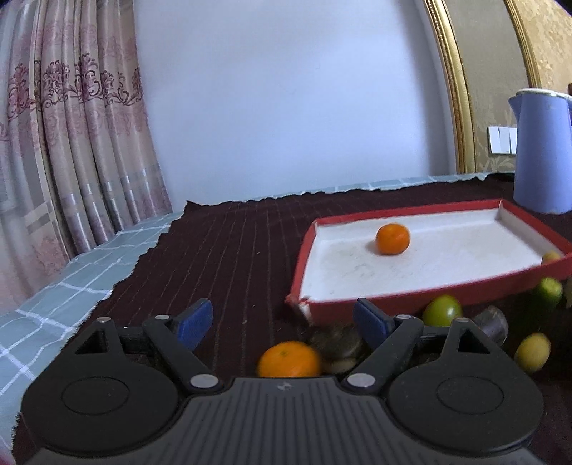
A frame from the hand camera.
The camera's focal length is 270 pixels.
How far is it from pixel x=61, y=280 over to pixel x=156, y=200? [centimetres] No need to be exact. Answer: approximately 81 cm
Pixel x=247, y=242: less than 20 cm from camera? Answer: nope
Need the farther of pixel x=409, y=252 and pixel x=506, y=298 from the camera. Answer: pixel x=409, y=252
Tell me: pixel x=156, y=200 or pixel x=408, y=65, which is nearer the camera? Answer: pixel x=408, y=65
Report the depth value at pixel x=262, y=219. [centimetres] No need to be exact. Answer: approximately 55 cm
